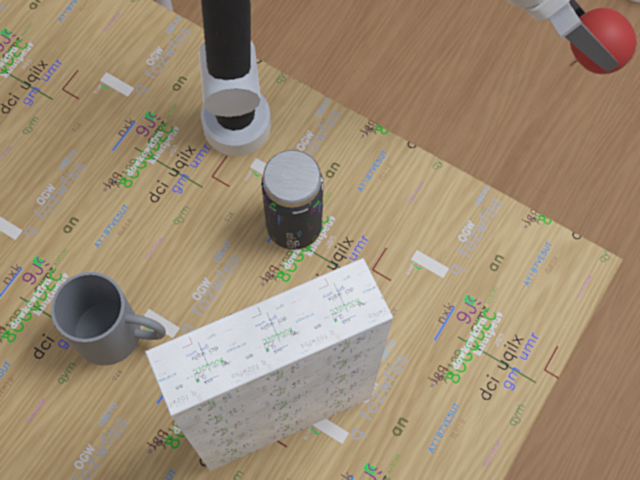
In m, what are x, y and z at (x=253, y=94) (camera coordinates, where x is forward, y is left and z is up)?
(1.028, 0.070, 0.152)

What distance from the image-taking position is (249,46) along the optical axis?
0.985 metres

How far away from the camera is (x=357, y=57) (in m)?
1.973

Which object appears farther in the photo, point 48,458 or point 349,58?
point 349,58

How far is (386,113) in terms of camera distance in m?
1.929

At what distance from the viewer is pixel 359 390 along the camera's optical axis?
0.975m

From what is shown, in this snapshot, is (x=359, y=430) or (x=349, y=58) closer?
(x=359, y=430)

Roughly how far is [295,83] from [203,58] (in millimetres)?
171

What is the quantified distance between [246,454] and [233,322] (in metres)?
0.307

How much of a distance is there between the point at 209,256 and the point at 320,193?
0.172 metres

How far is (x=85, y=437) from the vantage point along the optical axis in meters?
1.030

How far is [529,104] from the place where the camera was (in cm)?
193.8

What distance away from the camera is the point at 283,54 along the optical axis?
1.974 metres

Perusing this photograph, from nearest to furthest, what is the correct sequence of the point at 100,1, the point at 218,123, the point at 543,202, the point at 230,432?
the point at 230,432 < the point at 218,123 < the point at 100,1 < the point at 543,202

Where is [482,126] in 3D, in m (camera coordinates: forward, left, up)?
(1.920, -0.317, 0.222)

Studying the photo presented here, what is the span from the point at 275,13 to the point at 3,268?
42.17 inches

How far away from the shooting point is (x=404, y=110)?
1931 mm
